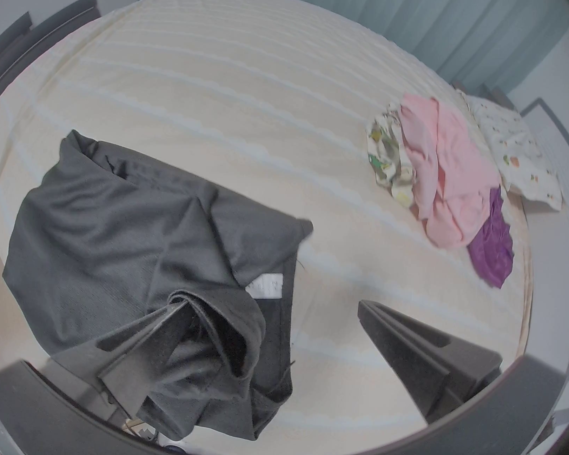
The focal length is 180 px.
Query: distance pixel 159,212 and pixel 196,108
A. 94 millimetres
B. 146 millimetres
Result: B. 146 millimetres
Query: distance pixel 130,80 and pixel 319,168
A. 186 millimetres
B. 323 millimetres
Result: B. 323 millimetres
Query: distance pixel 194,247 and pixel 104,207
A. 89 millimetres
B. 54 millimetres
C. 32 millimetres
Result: A. 89 millimetres
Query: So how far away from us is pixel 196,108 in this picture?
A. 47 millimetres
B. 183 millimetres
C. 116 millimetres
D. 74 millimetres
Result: B. 183 millimetres
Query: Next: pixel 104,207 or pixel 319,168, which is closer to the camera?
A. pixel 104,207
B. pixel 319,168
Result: A. pixel 104,207
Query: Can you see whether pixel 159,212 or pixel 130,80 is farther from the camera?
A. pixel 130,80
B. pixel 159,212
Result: A. pixel 130,80
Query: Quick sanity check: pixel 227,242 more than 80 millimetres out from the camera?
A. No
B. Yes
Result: B. Yes
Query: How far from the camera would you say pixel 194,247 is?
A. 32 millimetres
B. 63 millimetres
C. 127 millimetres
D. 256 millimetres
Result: C. 127 millimetres
